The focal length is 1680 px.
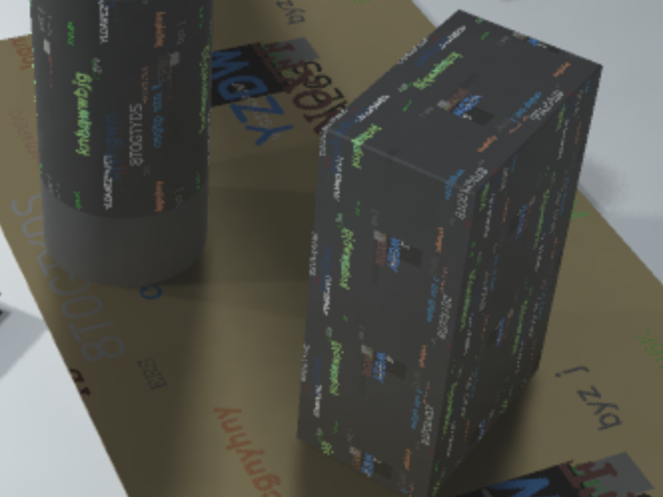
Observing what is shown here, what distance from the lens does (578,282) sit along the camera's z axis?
2.530 feet

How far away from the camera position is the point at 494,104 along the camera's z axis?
23.55 inches

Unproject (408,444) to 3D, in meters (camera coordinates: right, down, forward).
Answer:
(0.030, 0.075, 0.647)

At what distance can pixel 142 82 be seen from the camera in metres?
0.677

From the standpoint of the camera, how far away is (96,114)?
2.251ft

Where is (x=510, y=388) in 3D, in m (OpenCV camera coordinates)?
(0.074, 0.058, 0.698)

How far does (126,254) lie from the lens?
0.735 meters

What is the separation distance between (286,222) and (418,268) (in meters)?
0.204

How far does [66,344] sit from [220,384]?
0.070m

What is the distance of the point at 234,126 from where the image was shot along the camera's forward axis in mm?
843

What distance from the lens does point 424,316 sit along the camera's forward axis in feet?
1.981

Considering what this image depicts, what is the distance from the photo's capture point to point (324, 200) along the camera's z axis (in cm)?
60.1

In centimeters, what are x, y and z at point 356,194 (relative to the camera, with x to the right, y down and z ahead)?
(0.9, -1.9, 59.0)

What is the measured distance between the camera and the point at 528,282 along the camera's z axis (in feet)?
2.151
